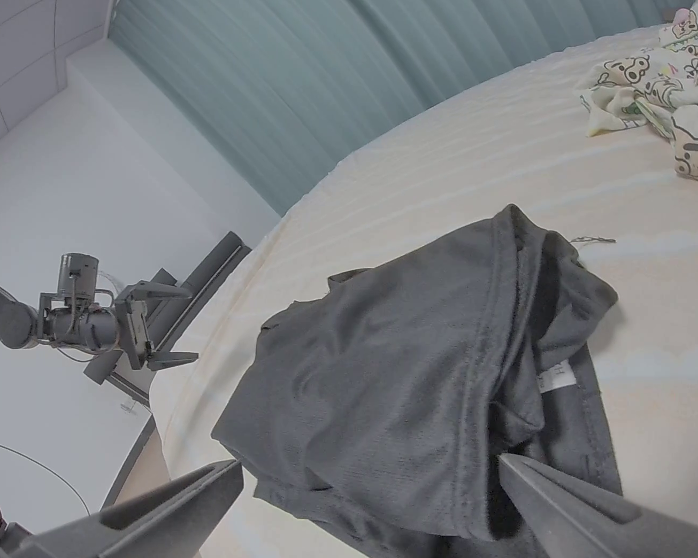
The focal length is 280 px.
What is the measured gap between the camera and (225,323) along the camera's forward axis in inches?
23.30

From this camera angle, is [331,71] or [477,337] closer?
[477,337]

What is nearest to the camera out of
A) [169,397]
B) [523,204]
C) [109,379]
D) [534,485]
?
[534,485]

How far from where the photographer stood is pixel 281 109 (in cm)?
179.6

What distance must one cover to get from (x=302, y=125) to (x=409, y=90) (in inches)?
31.41

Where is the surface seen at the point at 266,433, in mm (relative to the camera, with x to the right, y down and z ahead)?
(-57, 102, 164)

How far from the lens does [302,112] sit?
1758 mm

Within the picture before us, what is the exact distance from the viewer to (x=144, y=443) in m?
1.829

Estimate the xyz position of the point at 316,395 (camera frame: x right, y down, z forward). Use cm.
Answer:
(-2.0, 6.9, 15.5)

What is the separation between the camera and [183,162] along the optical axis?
7.000 feet

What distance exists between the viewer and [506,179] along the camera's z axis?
0.272 metres

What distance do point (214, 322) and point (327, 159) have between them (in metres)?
1.635

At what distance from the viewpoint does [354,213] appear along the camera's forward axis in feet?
1.751

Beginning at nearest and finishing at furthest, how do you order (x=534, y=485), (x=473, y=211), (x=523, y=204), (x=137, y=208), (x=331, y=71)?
(x=534, y=485) → (x=523, y=204) → (x=473, y=211) → (x=331, y=71) → (x=137, y=208)

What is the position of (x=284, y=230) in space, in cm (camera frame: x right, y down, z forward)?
(-22.7, -17.4, 97.3)

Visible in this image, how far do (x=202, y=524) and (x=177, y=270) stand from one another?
2.543m

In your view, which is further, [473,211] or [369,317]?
[473,211]

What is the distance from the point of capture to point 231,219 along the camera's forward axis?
236.6 centimetres

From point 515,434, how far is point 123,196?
2.786m

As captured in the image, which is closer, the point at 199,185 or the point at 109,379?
the point at 109,379

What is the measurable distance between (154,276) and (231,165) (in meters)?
1.192

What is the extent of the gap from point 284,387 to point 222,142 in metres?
2.641

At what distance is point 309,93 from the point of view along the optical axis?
5.343ft
